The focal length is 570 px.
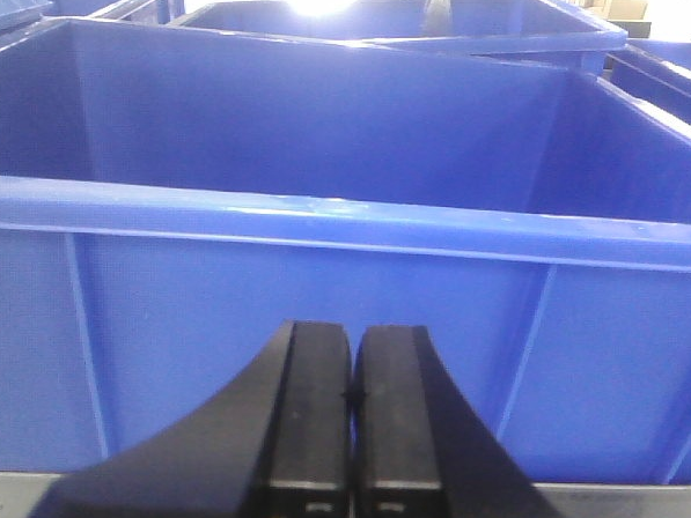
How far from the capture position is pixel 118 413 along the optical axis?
0.284 meters

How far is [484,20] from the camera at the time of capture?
82.2 centimetres

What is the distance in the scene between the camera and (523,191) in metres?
0.584

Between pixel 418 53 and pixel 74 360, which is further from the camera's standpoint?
pixel 418 53

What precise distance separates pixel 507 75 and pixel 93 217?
1.398ft

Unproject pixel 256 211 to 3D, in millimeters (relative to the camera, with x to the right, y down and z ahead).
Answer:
(-35, -19, 223)

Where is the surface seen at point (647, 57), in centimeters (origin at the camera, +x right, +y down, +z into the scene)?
(28.7, -19.2, 54.0)

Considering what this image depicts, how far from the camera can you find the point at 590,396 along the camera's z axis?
29.5 centimetres

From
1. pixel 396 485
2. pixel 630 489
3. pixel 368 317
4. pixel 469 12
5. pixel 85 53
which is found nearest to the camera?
pixel 396 485

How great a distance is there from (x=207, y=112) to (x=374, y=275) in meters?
0.347

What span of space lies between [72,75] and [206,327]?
0.356 metres

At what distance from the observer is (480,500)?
0.067 meters

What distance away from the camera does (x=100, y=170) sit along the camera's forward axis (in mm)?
554

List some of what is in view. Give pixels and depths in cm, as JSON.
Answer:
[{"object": "blue bin wall", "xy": [329, 279], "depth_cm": 24.8}]

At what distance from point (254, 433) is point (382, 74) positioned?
19.24 inches

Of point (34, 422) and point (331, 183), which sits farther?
point (331, 183)

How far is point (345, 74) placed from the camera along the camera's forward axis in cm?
52.0

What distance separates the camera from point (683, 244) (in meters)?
0.238
